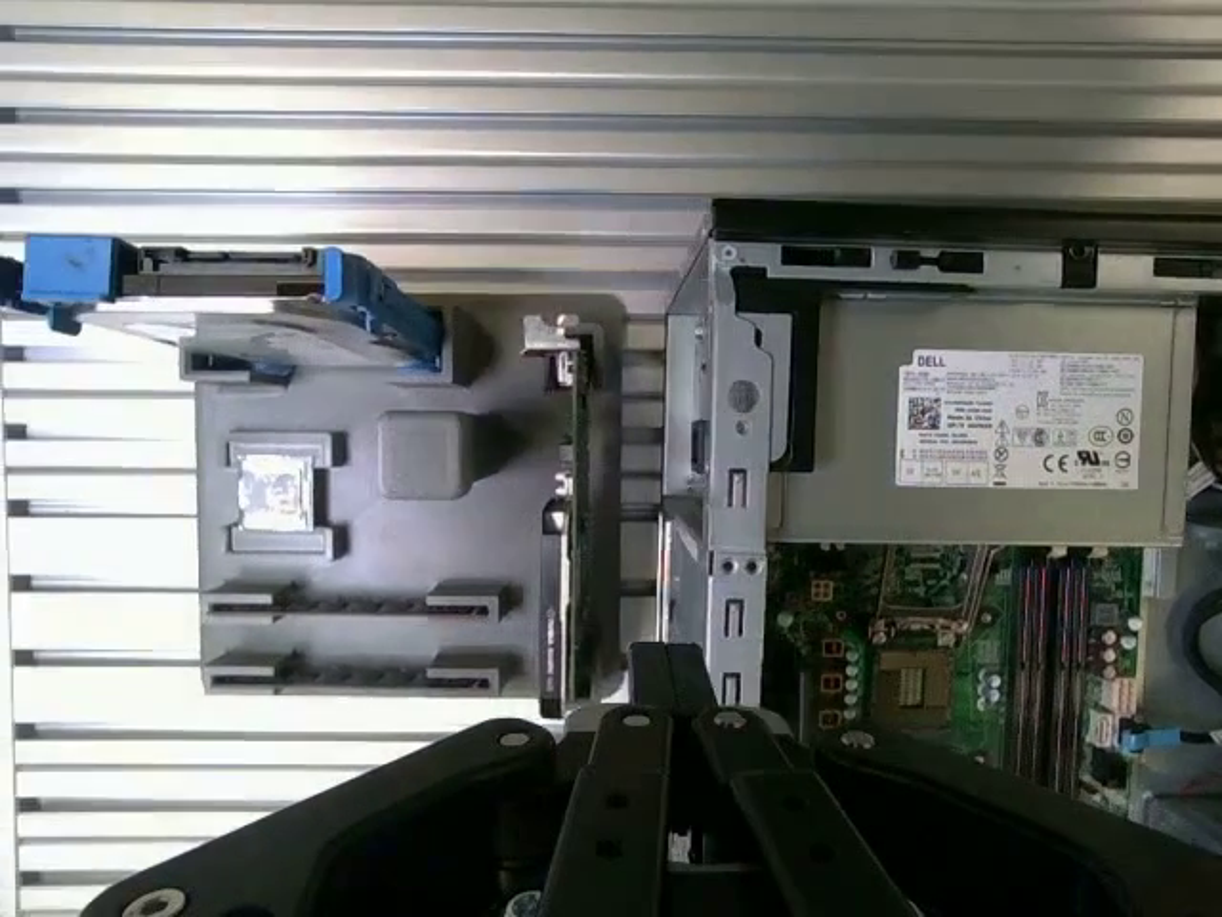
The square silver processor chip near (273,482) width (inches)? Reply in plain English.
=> The breadth of the square silver processor chip near (273,482) is about 1.4 in.
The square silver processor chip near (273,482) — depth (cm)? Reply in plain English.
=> Measured from the camera, the square silver processor chip near (273,482) is 36.8 cm away.
